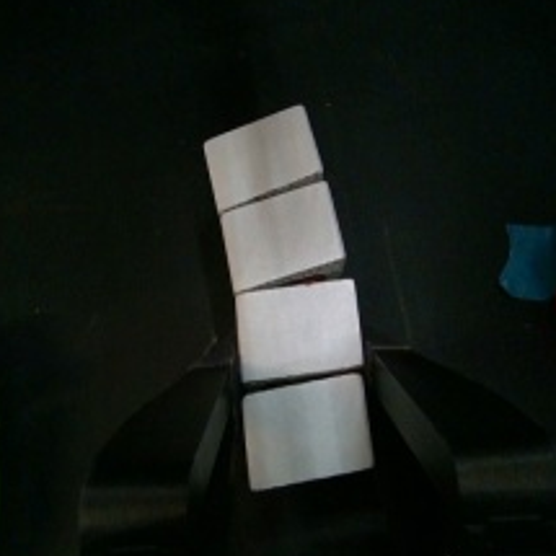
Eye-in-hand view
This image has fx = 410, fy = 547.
1. Estimate how far from the lens the surface at (34,195) is.
Roughly 6.8 in from the viewpoint.
2. distance camera the surface at (174,32)
It's about 7.6 in away.
3. What's the z-distance of the surface at (518,215) from the camera?
6.6 in, roughly.
4. How far off is the surface at (427,283) from whoever took this picture?
Maybe 6.3 in.
